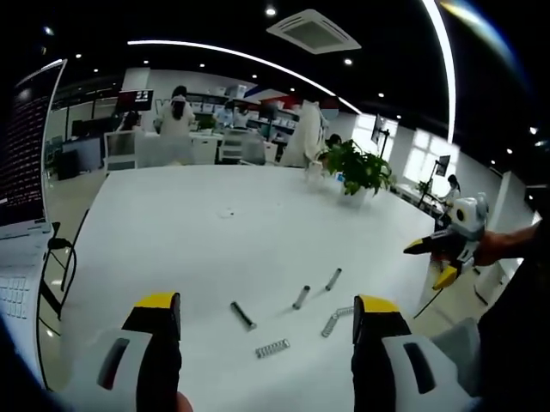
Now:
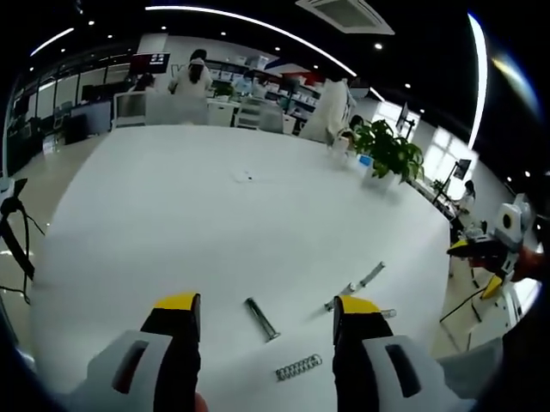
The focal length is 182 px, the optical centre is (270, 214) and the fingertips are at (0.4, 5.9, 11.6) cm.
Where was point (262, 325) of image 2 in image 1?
[245, 320]
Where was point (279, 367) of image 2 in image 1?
[258, 347]
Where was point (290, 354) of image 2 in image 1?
[266, 338]
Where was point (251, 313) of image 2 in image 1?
[235, 312]
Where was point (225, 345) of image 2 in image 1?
[214, 339]
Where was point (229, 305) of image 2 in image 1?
[217, 308]
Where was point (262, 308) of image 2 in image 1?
[243, 308]
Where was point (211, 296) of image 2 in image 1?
[201, 303]
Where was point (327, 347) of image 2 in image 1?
[296, 335]
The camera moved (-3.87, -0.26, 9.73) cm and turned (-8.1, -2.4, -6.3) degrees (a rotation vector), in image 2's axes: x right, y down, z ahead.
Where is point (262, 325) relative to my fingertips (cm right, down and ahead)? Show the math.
Match in image 1: (245, 320)
Lens distortion: significant, but it mostly cancels in the depth
Without the rotation = (245, 320) rotated by (8.1, 2.4, 6.3) degrees = (245, 285)
Shift in y = 285 − 325 = -40 px
Pixels from centre = 285 − 214 = 71 px
Depth = (focal length × move down − pixels from centre × move ahead) / shift = (182 × (-0.26) − 71 × 9.73) / (-40) = (-47.32 − 690.83) / (-40) = -738.15 / (-40) = 18.5 cm
Right of the camera ≈ -0.9 cm
Down from the camera ≈ 13.2 cm
Offset = (right, down, depth) − fingertips = (-0.9, 13.2, 18.5) − (0.4, 5.9, 11.6) = (-1.3, 7.3, 6.9) cm
Between the fingers? no
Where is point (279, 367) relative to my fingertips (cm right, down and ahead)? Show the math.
Match in image 1: (258, 347)
Lens distortion: too large to triangulate
Estimated depth ≈ 14.6 cm
Right of the camera ≈ 1.0 cm
Down from the camera ≈ 16.9 cm
Offset = (right, down, depth) − fingertips = (1.0, 16.9, 14.6) − (0.4, 5.9, 11.6) = (0.6, 11.0, 3.0) cm
Between the fingers? no
